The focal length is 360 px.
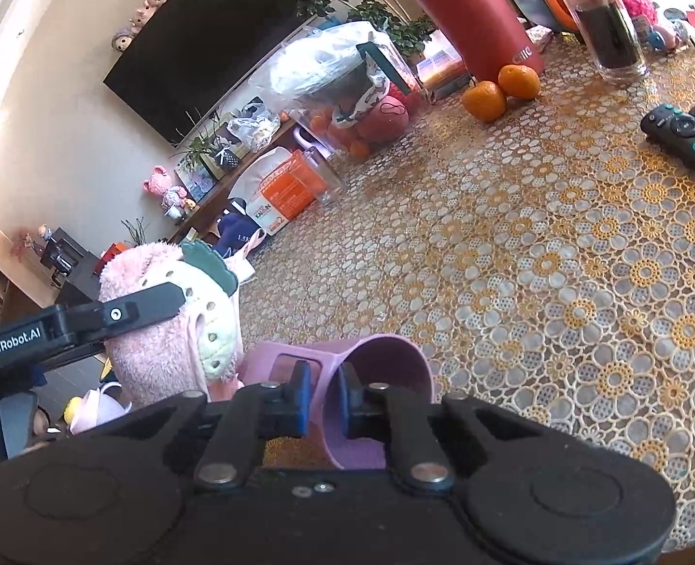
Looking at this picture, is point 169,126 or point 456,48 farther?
point 169,126

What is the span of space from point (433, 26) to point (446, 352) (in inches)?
66.92

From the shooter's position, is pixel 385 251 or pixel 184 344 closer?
pixel 184 344

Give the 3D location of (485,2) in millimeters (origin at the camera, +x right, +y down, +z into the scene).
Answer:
(168, -327, 304)

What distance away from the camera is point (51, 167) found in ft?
6.088

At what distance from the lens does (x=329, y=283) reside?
0.379 m

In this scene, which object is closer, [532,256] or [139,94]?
[532,256]

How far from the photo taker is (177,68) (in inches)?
61.88

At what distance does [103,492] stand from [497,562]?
0.201ft

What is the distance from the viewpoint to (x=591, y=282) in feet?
0.582

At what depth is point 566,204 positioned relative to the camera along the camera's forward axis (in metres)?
0.225

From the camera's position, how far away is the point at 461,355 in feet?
0.703

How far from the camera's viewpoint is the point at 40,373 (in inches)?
6.04

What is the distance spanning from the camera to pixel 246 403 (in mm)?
82

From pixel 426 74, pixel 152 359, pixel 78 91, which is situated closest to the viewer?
pixel 152 359

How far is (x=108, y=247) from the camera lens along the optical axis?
2.329 meters

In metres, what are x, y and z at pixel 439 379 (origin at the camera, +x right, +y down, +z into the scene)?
(0.058, 0.060, 0.214)

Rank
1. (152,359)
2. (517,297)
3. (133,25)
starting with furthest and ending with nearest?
(133,25), (517,297), (152,359)

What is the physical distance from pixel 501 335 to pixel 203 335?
0.171 meters

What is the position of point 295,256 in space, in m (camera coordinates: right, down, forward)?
(-0.072, -0.036, 0.492)

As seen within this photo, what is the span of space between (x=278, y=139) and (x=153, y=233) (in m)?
1.230

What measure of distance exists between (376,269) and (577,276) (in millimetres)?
188

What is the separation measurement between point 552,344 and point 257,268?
18.59 inches
